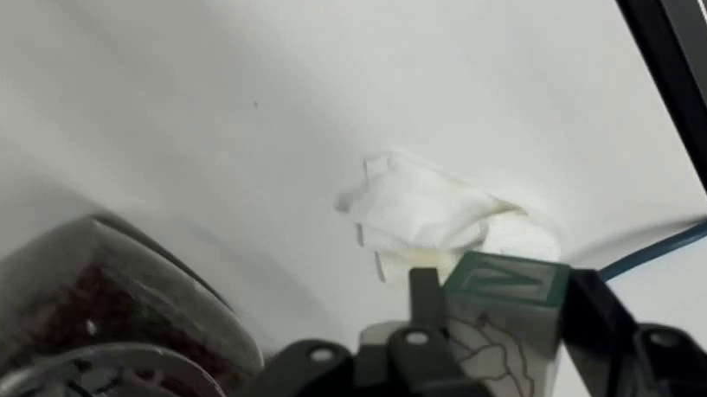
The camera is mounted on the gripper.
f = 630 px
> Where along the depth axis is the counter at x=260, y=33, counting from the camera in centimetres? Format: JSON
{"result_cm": 31.5}
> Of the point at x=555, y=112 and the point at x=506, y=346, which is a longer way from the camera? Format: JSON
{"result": "point at x=555, y=112"}
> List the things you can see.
Lettered block, black gripper, crumpled tissue, clear container with dark reddish contents, blue cable, white surface
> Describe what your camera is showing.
My black gripper is at a block with a green letter face above a white surface, with a crumpled white tissue, a clear container with dark reddish contents and a blue cable nearby.
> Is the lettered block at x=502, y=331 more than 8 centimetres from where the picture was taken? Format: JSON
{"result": true}
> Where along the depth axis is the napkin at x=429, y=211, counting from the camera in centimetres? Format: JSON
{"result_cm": 36.3}
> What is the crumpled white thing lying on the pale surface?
It looks like a crumpled tissue or napkin.
